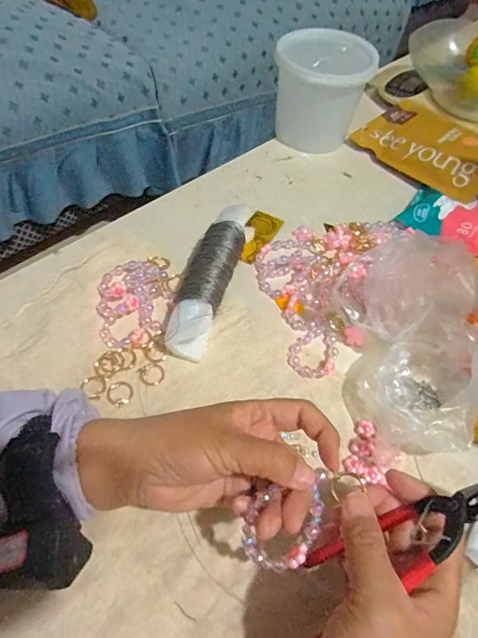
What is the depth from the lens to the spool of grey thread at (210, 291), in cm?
44.3
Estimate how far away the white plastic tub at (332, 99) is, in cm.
59.7
